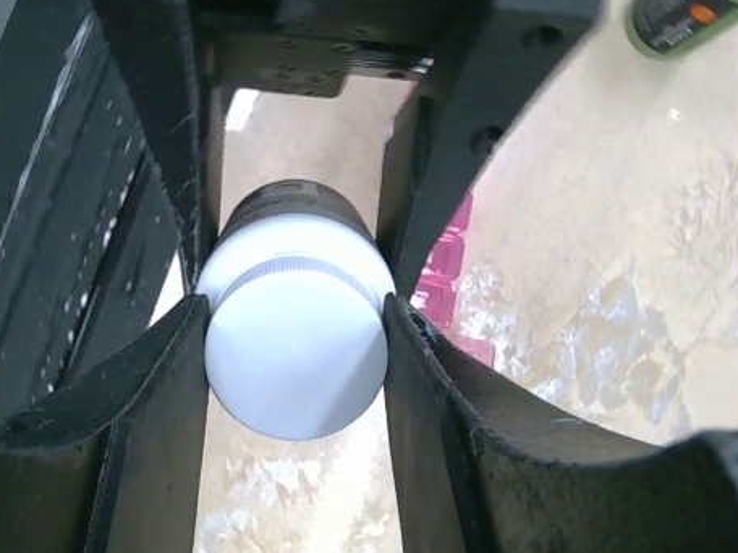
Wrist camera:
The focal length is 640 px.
The white cap at (x=296, y=287) is how far from the camera (inches)? Just the number.
Answer: 5
